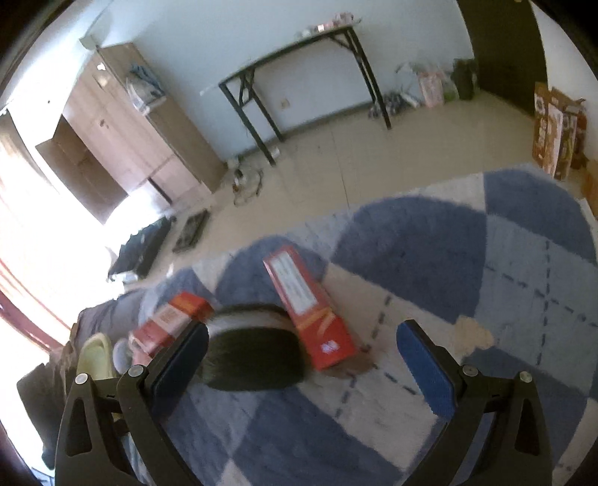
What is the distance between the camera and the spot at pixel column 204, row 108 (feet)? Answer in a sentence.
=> The camera is 4.9 feet from the spot at pixel column 204, row 108.
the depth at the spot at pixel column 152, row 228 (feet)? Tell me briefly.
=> 5.4 feet, roughly.
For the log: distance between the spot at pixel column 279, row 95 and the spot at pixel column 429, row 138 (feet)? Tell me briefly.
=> Straight line: 3.8 feet.
